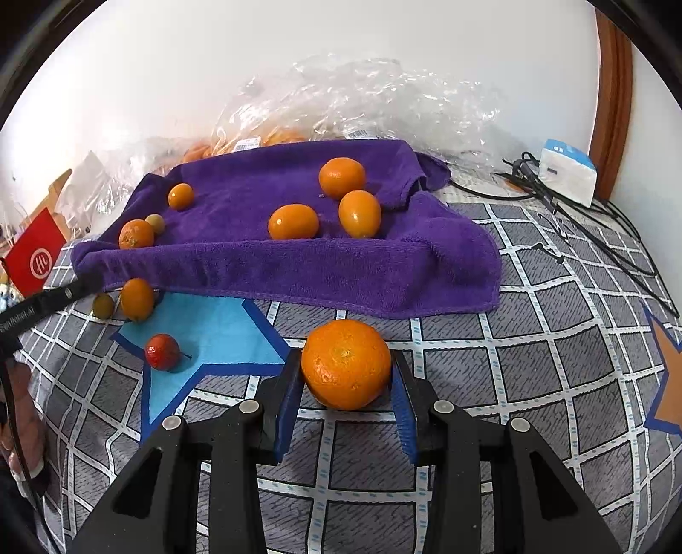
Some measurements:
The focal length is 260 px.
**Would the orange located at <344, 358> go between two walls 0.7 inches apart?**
no

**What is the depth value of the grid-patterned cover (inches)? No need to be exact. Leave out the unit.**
4

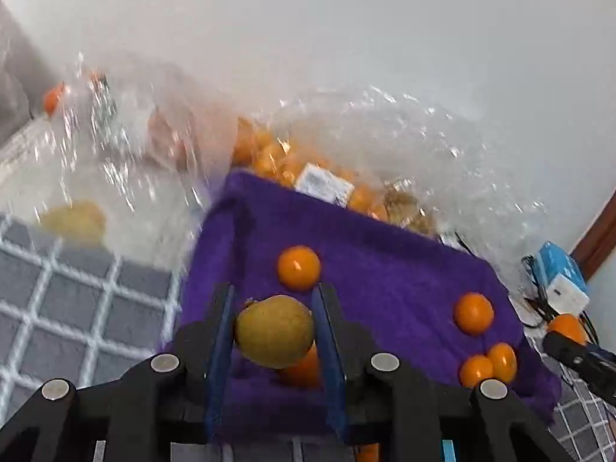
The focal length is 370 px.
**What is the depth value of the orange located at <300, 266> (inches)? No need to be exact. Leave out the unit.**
11

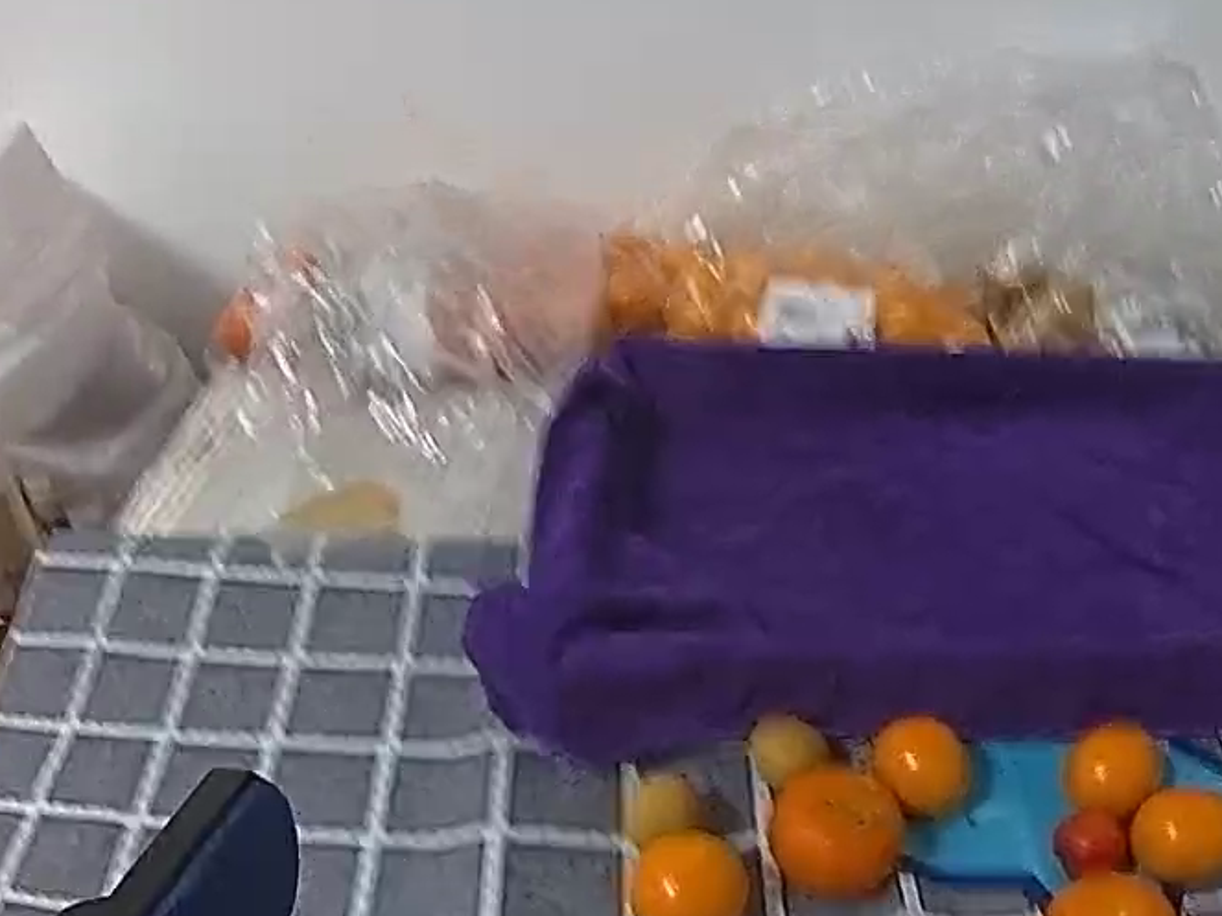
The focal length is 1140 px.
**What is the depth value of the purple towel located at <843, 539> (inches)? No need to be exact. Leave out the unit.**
18

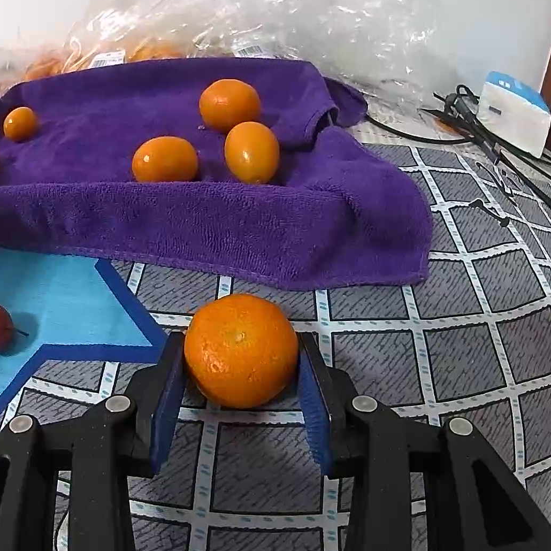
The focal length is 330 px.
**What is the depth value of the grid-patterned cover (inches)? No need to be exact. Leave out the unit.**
4

